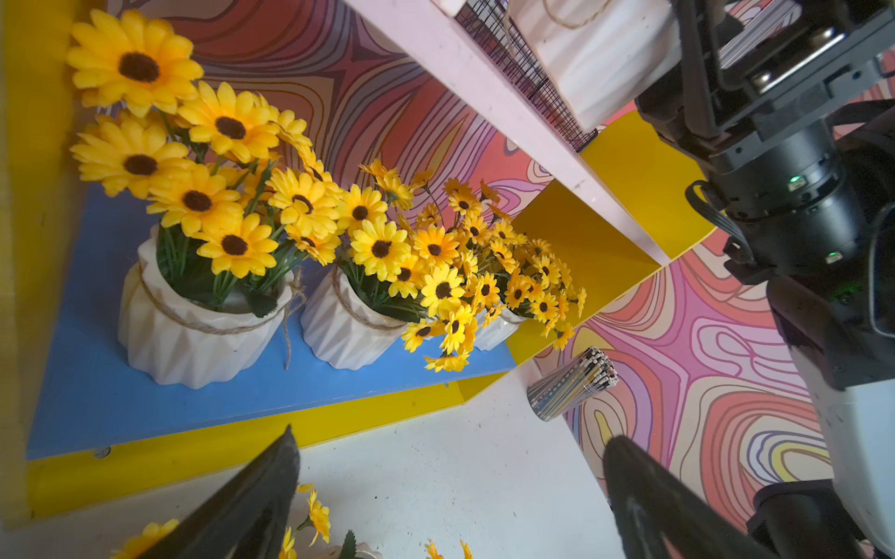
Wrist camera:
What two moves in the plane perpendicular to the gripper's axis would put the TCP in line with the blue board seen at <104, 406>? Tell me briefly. You'd move 8.1 inches to the left and 2.4 inches down.
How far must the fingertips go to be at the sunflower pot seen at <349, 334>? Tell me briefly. Something like 7.7 inches.
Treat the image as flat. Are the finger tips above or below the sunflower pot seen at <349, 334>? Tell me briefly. The finger tips appear below the sunflower pot seen at <349, 334> in the image.
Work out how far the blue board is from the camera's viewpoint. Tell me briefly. 7.3 inches.
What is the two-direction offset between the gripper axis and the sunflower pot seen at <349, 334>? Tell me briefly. Shift 3.4 inches to the left and 3.1 inches down.
